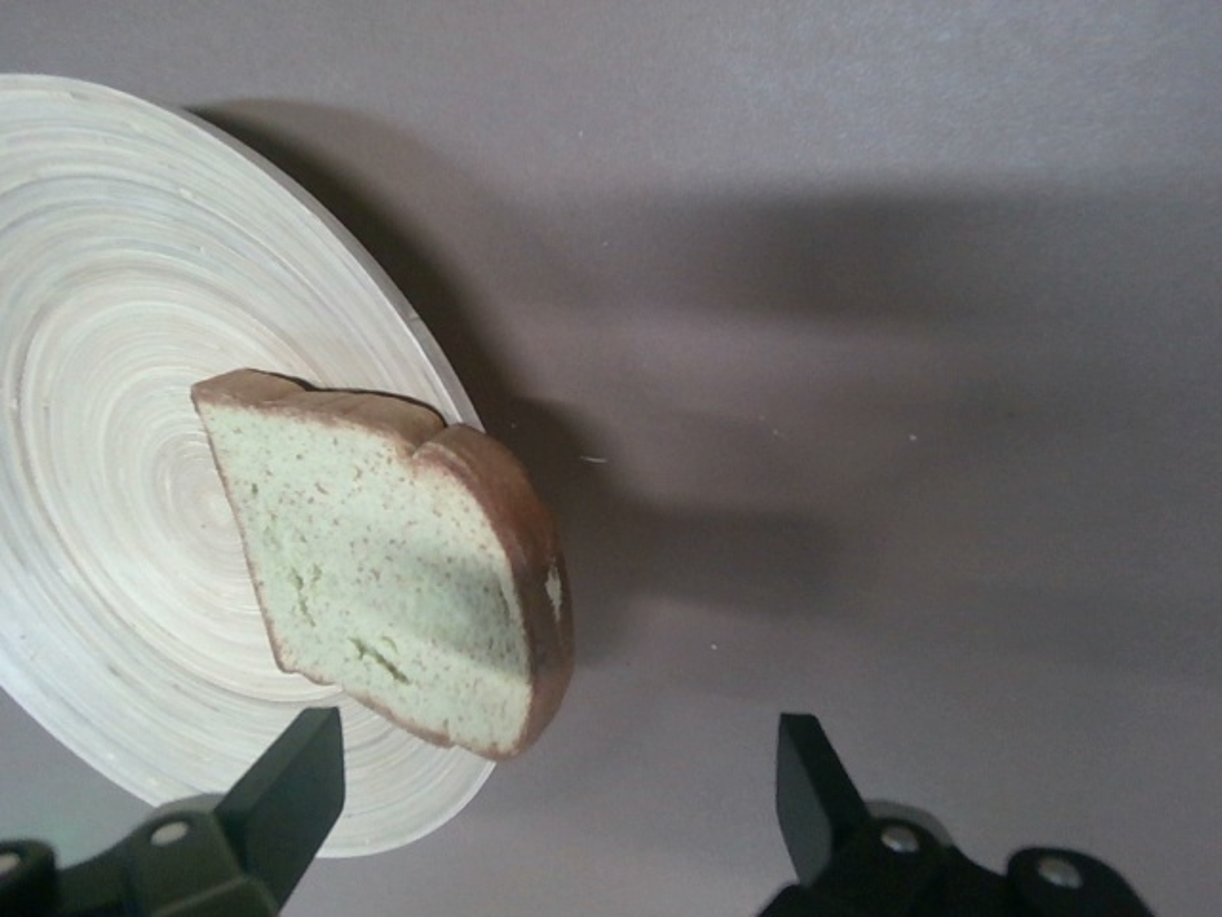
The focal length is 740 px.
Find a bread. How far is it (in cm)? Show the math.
Position in the image: (382, 574)
Edge pixels: (349, 389), (465, 747)
Size in pixels = sqrt((465 - 349)**2 + (747 - 389)**2) = 376 px
Real size ~ 11.8 cm
Depth = focal length * real size / size in pixels = 740 * 11.8 / 376 = 23.2 cm
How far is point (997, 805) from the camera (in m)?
0.245
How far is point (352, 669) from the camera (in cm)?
25.6
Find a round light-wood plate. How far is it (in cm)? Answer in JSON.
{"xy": [115, 480], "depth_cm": 31.2}
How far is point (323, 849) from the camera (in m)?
0.308
